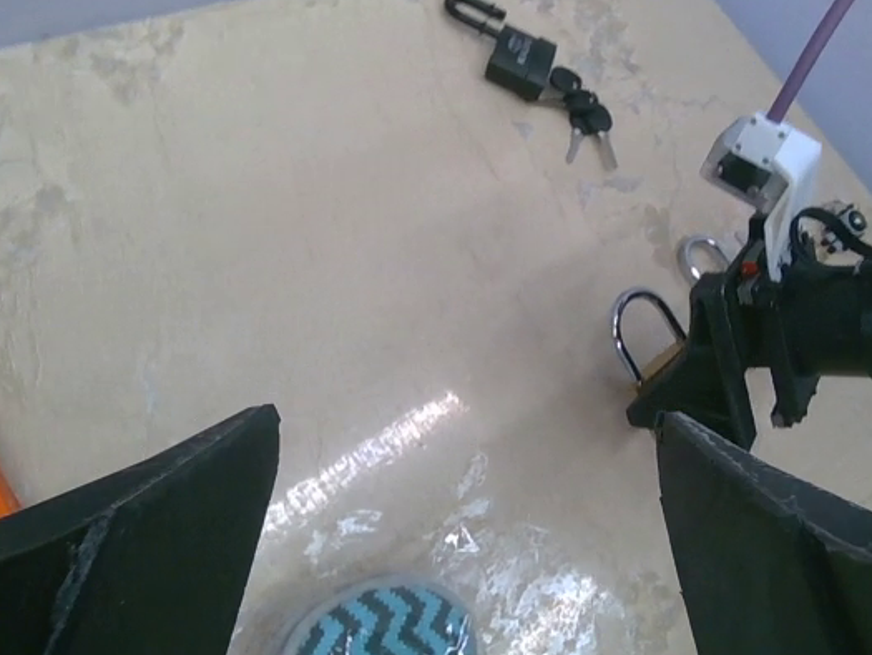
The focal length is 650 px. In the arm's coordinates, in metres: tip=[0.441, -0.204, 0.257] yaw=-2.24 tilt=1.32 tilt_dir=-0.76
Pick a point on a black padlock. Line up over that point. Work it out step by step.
Black padlock: pixel (522, 64)
Spot straight below the gripper: (333, 549)
Gap right in the image ≈ 0.104 m
Gap up in the image ≈ 0.364 m
Image right, in the arm's axes = (cos(yaw), sin(yaw)) = (cos(-2.24), sin(-2.24)) = (-0.620, -0.784)
Image up, in the arm's axes = (-sin(yaw), cos(yaw)) = (0.784, -0.620)
Move = gap right × image right + gap up × image up = 0.104 × (-0.620, -0.784) + 0.364 × (0.784, -0.620) = (0.221, -0.307) m
New position = tip + move = (0.441, -0.204) + (0.221, -0.307) = (0.662, -0.511) m
Distance to move = √(0.221² + (-0.307)²) = 0.378 m
Lined up already (within 0.02 m)? 0.378 ≥ 0.02, so no
